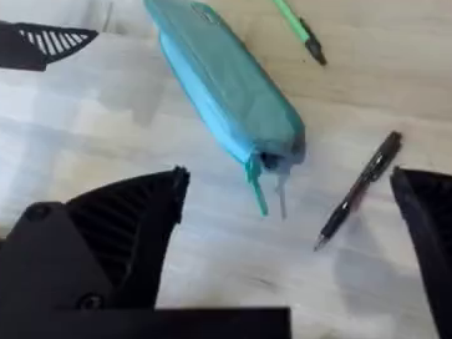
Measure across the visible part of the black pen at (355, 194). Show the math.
Real span ≈ 14.4 cm
Edge pixels: (316, 249), (400, 133)
Span in the image = √((400 - 316)² + (249 - 133)²) = 143 px
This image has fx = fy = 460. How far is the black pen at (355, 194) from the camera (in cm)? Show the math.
Depth = focal length × real span / span in the image = 460 × 14.4 / 143 = 46.3 cm
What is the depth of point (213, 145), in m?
0.521
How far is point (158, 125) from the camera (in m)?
0.548
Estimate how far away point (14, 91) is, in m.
0.627
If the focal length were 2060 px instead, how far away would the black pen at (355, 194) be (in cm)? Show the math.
Depth = focal length × real span / span in the image = 2060 × 14.4 / 143 = 207.4 cm
